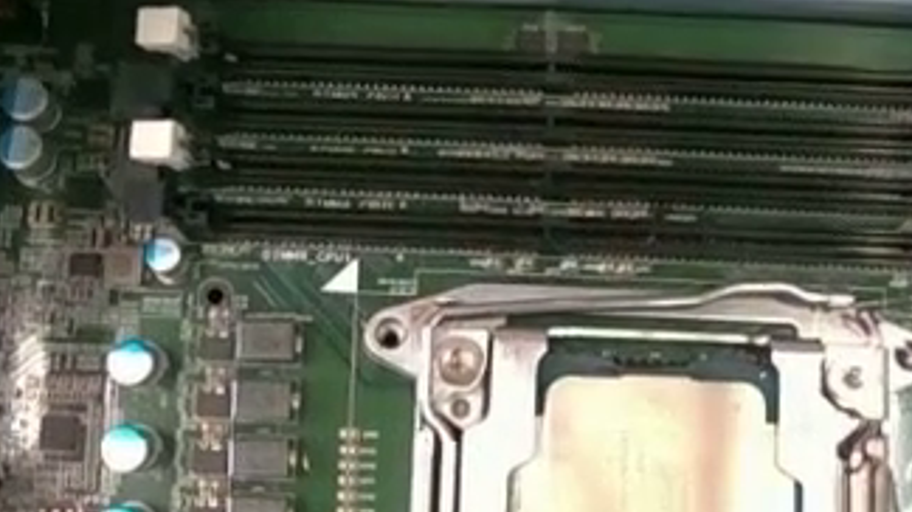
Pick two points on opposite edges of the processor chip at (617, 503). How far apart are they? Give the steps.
True span ≈ 4.9 cm
Endpoints: (513, 503), (795, 503)
Span in the image = 795 - 513 = 282 px
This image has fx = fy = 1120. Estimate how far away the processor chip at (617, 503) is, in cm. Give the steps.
Depth = focal length · true span / span in the image = 1120 · 4.9 / 282 = 19.5 cm
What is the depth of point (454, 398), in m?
0.20
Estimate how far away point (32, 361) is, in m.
0.20
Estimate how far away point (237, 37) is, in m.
0.21
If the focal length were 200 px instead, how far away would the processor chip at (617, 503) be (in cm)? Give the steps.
Depth = focal length · true span / span in the image = 200 · 4.9 / 282 = 3.5 cm
